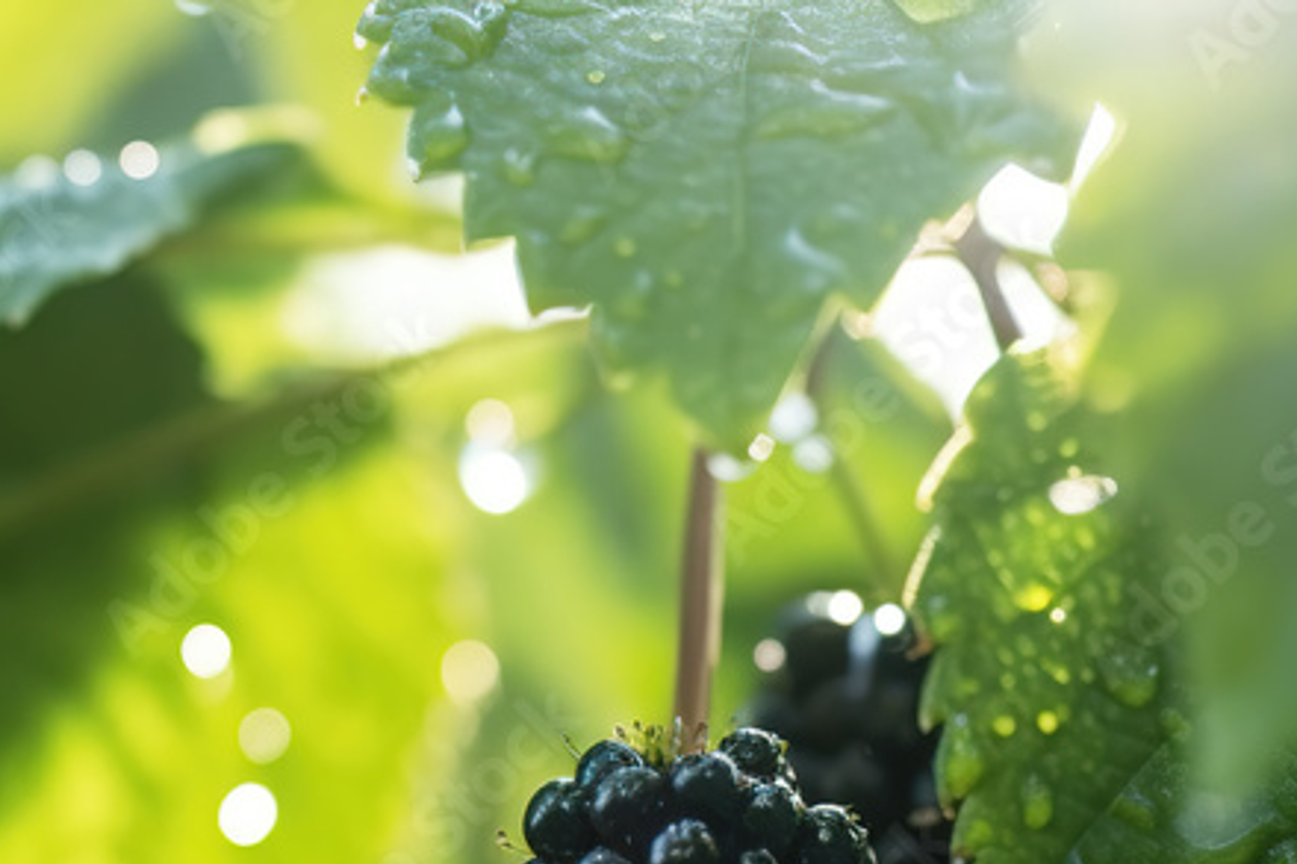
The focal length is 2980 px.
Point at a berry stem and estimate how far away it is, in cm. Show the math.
Pixel: (700, 600)
Edge pixels: (694, 744), (705, 449)
Apparent size = sqrt((705 - 694)^2 + (744 - 449)^2) = 295 px
Actual size: about 1.6 cm
Depth = focal length * actual size / apparent size = 2980 * 1.6 / 295 = 16.2 cm
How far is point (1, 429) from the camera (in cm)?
19.6
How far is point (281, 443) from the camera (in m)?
0.202
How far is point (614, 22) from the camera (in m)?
0.133
